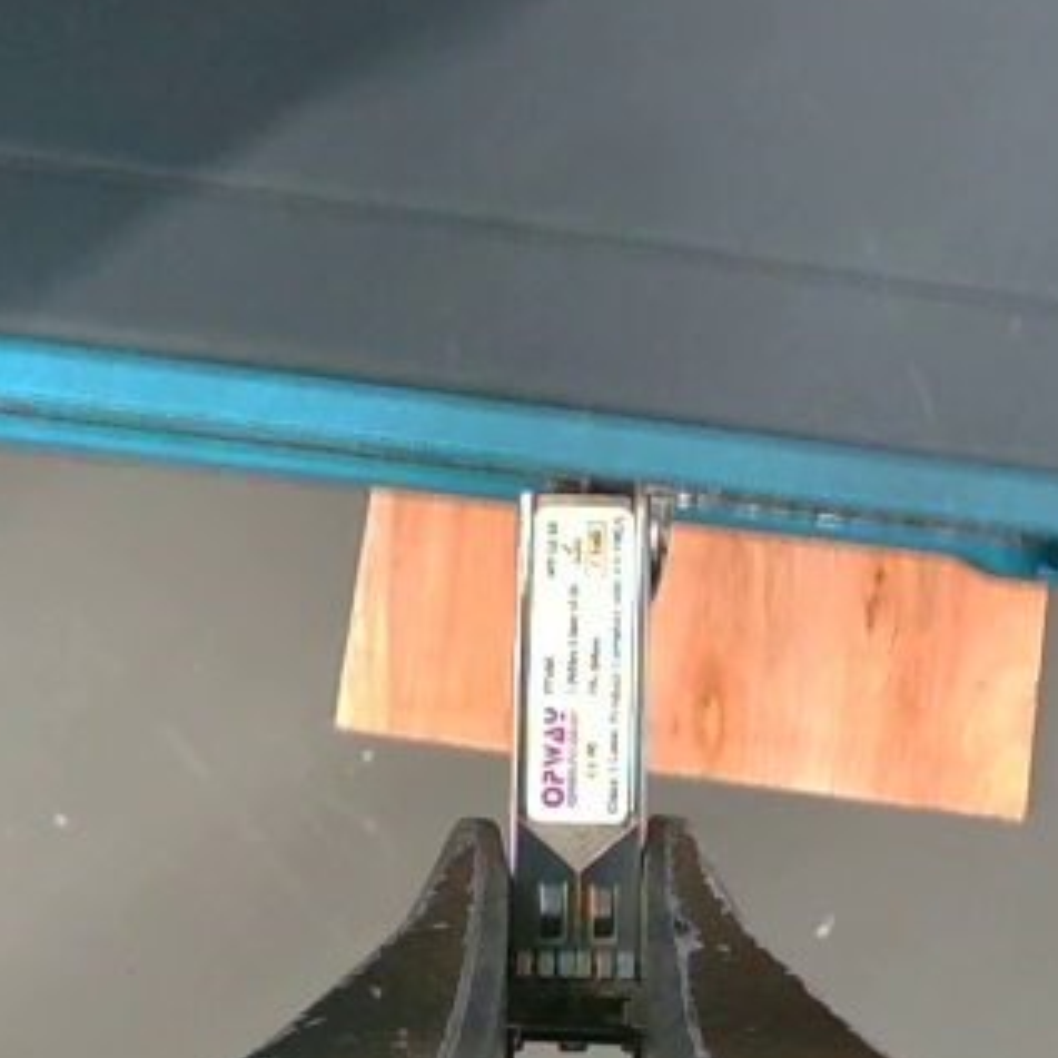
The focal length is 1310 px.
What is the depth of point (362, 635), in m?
0.404
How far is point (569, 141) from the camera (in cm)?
11.7
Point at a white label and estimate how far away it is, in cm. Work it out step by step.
Location: (589, 555)
Edges: (577, 823), (583, 503)
Size in pixels = sqrt((583 - 577)^2 + (823 - 503)^2) = 320 px
Real size ≈ 3.1 cm
Depth = focal length * real size / size in pixels = 1310 * 3.1 / 320 = 12.7 cm
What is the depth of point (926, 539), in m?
0.156
